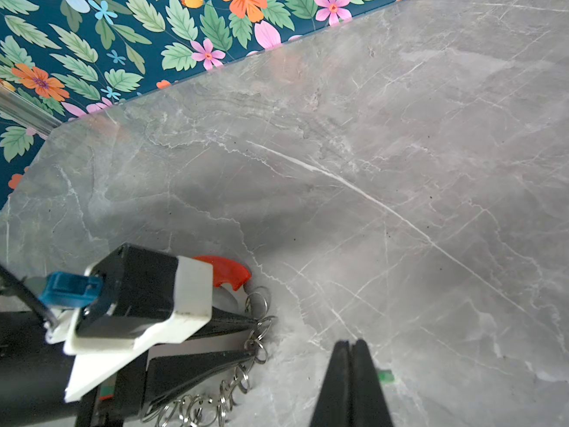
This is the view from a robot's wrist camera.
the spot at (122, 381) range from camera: 8.0 in
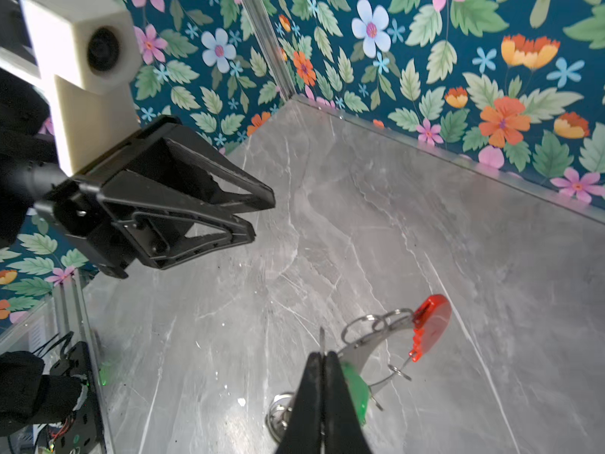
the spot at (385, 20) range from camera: 16.1 in
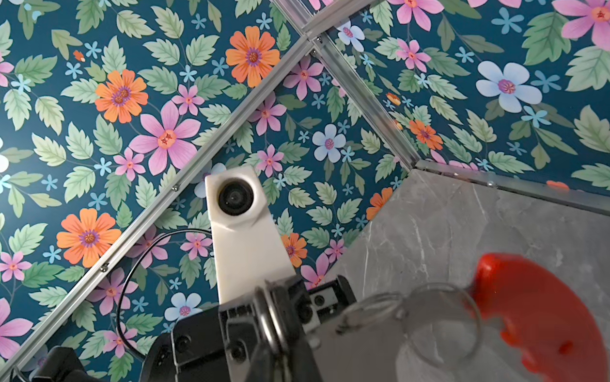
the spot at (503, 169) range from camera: 24.4 in
